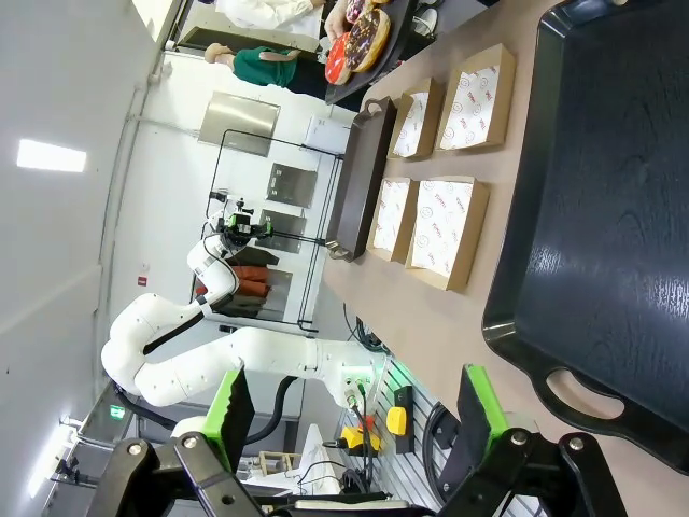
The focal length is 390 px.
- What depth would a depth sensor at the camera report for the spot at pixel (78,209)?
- 283 centimetres
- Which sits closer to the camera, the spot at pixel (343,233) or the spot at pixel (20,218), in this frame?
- the spot at pixel (343,233)
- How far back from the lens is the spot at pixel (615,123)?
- 27 centimetres
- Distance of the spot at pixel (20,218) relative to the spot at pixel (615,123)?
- 295 centimetres
